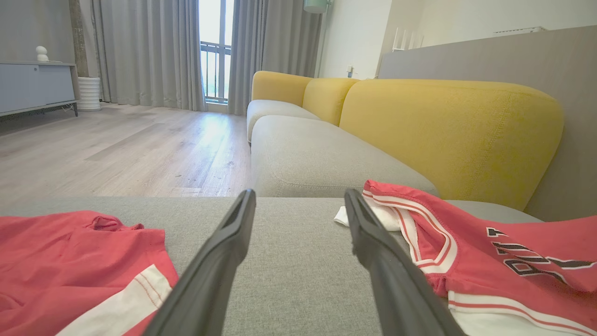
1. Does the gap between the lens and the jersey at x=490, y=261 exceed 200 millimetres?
yep
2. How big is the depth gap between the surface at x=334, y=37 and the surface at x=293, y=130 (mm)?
1608 millimetres farther.
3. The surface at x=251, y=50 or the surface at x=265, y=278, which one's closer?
The surface at x=265, y=278, it seems.
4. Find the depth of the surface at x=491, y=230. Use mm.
I'd estimate 291 millimetres.
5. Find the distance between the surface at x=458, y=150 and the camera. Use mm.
Its depth is about 713 millimetres.
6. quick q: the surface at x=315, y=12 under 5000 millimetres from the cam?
yep
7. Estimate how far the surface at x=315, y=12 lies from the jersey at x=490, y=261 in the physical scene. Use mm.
Best guess: 3389 millimetres.
